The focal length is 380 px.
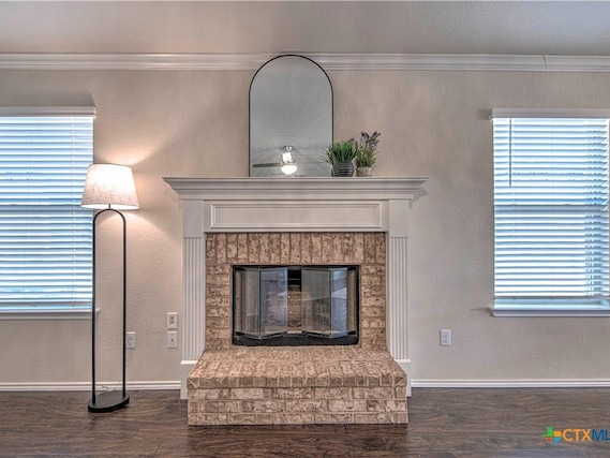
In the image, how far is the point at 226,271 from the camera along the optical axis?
2.63 m

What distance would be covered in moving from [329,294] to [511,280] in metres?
1.36

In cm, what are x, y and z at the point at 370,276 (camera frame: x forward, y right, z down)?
(267, 46, 33)

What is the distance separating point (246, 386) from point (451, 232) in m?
1.79

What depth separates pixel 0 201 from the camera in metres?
2.67

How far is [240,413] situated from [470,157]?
91.8 inches

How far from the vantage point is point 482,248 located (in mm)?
2824

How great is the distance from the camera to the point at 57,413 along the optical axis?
7.61 feet

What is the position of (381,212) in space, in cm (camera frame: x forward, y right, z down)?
(261, 52, -11)

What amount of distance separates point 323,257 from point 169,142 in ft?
4.58

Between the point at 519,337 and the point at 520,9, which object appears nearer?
the point at 520,9

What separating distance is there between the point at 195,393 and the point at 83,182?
5.61 feet

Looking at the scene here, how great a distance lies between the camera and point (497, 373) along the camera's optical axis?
9.23 feet

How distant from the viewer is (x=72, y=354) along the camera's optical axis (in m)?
2.69

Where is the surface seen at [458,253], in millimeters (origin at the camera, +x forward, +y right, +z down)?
(2820, 1120, 180)

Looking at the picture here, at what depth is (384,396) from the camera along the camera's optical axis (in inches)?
87.3

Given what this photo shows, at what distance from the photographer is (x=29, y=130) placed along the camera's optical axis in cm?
268

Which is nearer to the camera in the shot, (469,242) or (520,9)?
(520,9)

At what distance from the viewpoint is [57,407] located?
240 centimetres

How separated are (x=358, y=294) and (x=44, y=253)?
7.51ft
